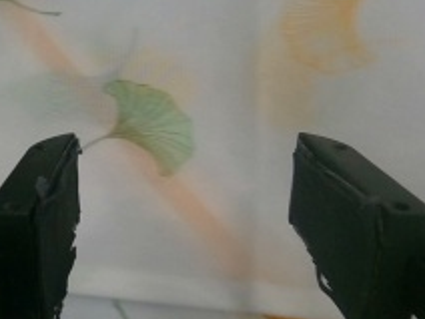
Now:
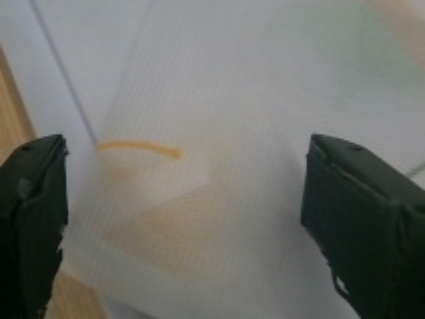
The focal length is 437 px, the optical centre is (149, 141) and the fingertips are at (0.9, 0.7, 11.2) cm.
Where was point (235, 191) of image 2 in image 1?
out of view
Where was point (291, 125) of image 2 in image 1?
[8, 149]
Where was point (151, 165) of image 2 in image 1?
out of view
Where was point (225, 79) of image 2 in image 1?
out of view
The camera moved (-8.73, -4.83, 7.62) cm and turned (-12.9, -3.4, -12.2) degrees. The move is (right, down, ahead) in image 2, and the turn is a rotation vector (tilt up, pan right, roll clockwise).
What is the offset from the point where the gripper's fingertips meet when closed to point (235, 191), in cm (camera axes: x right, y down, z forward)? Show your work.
In image 1: out of view, so can't triangulate
Estimated depth: about 11.3 cm
Right of the camera = (x - centre x) * depth / focal length = (235 - 149) * 11.3 / 437 = 2.2 cm
Down from the camera = (y - centre y) * depth / focal length = (191 - 141) * 11.3 / 437 = 1.3 cm
From the fingertips = (right, down, depth) - fingertips = (2.2, 1.3, 11.3) - (0.9, 0.7, 11.2) = (1.3, 0.6, 0.1) cm
Would the fingertips close on that exact spot? yes
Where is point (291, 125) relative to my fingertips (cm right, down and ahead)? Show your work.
In image 1: (8, 149)
Lens distortion: small
With the camera's turn undone = (8, 149) rotated by (12.9, 3.4, 12.2) degrees = (44, 23)
Disparity in x = 44 - 291 = -247 px
Pixels from centre = 44 - 149 = -105 px
Depth = (focal length * move right - pixels from centre * move ahead) / disparity = (437 * (-8.73) - (-105) * 7.62) / (-247) = (-3815.01 - (-800.1)) / (-247) = -3014.91 / (-247) = 12.2 cm
Right of the camera = (x - centre x) * depth / focal length = (291 - 149) * 12.2 / 437 = 4.0 cm
Down from the camera = (y - centre y) * depth / focal length = (125 - 141) * 12.2 / 437 = -0.4 cm
From the fingertips = (right, down, depth) - fingertips = (4.0, -0.4, 12.2) - (0.9, 0.7, 11.2) = (3.1, -1.1, 1.0) cm
Would the fingertips close on that exact spot? maybe
